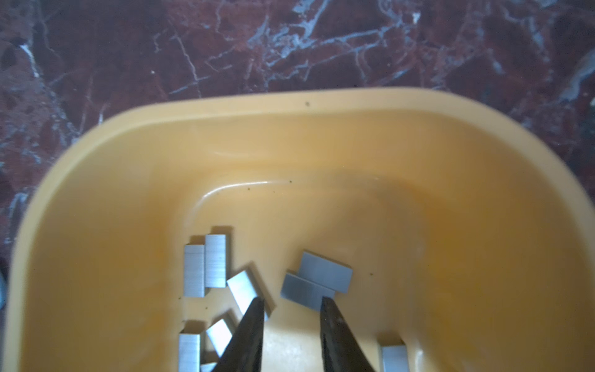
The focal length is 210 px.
1. sideways offset the staples at (x=323, y=273) vs gripper
(Unit: metres)
right by 0.019
2. Give the along-axis distance from the fingertip plane to the staples at (x=323, y=273). (Unit: metres) Leave out the unit.
0.018
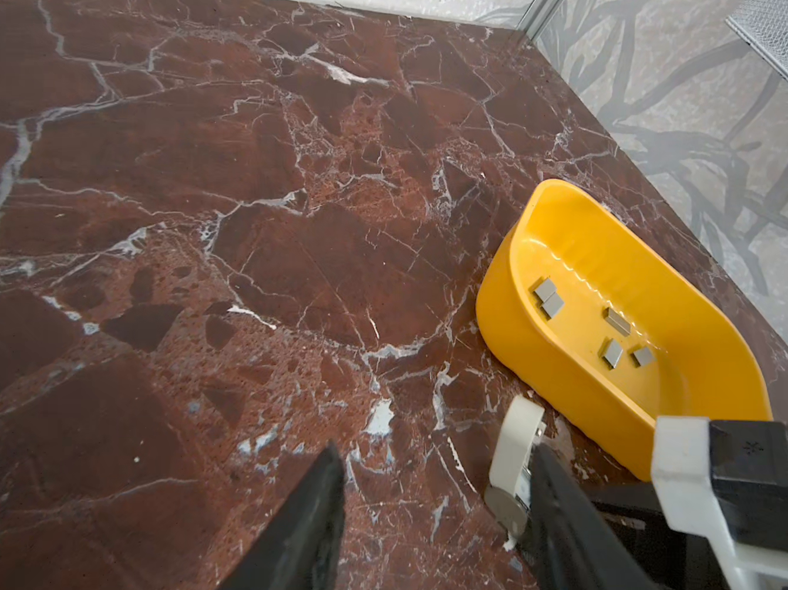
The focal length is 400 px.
3. sideways offset the tub at (x=577, y=234) vs gripper
(Unit: metres)
right by 0.134
4. Give the along-axis distance from the fingertip plane to the tub at (x=577, y=234). (Unit: metres) Leave out the unit.
0.265
